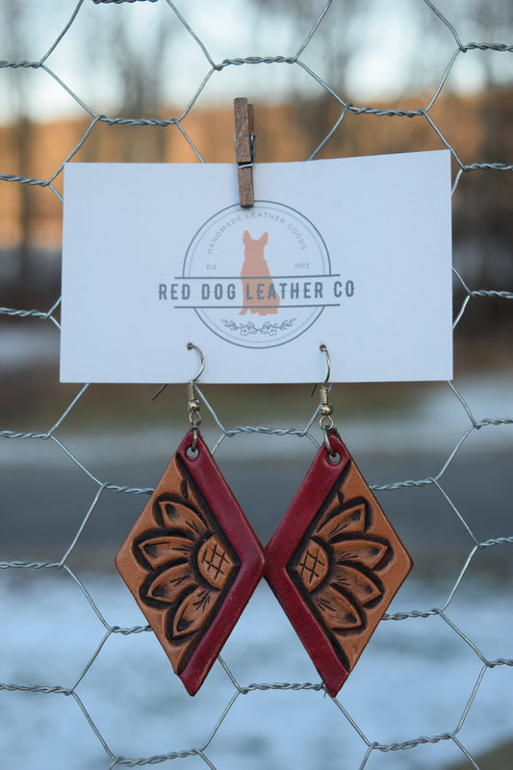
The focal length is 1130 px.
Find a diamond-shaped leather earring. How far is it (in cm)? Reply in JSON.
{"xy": [191, 556], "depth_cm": 25.1}
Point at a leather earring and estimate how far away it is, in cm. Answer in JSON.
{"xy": [335, 556], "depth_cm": 25.1}
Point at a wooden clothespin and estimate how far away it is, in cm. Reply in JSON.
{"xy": [244, 150], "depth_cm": 26.1}
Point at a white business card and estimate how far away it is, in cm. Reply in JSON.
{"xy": [257, 271], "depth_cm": 26.6}
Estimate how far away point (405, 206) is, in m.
0.266
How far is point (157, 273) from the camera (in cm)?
26.8
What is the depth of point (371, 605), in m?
0.250
